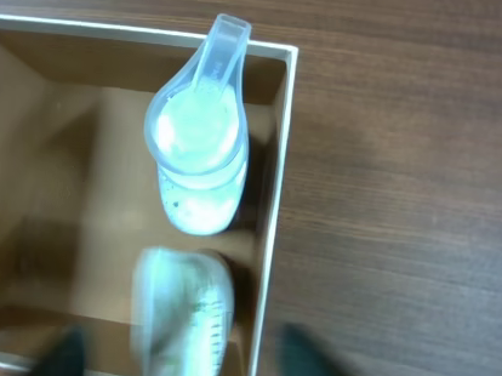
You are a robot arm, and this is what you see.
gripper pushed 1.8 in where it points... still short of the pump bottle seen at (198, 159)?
Yes.
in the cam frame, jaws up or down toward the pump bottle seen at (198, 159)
up
